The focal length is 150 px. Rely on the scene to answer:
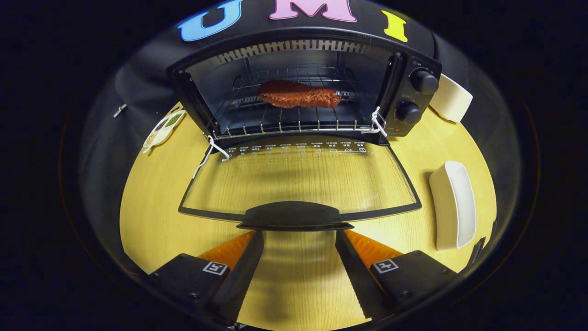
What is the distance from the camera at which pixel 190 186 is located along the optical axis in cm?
20.9

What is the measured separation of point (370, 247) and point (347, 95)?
0.280 m

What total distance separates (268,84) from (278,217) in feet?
0.671

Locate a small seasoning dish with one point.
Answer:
(163,128)

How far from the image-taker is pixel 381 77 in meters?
0.135

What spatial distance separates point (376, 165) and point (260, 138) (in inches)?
7.08

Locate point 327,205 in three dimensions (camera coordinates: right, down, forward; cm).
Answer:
(3.6, 4.7, 17.8)

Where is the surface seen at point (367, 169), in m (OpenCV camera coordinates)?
(0.098, -0.003, 0.197)

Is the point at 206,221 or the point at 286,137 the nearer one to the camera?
the point at 206,221

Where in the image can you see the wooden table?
(151, 202)

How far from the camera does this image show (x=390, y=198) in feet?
0.570

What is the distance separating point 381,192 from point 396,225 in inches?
2.25

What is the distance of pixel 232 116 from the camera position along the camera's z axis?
241mm

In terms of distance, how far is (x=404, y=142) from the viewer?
22.1 centimetres

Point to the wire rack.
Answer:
[285,122]

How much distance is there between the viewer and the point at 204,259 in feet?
0.228

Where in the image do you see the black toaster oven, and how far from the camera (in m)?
(409, 99), 0.134 m

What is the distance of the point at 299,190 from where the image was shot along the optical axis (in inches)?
7.53

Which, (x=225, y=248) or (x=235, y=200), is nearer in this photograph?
(x=225, y=248)

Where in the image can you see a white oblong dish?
[455,204]

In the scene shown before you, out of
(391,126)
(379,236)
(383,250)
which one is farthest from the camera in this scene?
(391,126)

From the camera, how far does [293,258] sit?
0.150 meters
